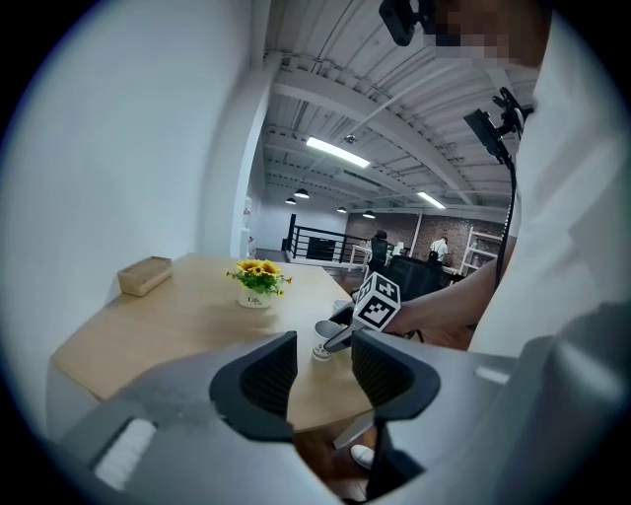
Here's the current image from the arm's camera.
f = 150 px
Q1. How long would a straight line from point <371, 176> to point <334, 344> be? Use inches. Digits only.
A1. 162.8

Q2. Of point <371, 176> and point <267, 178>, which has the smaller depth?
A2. point <371, 176>

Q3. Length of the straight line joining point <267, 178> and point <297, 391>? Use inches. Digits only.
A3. 208.9

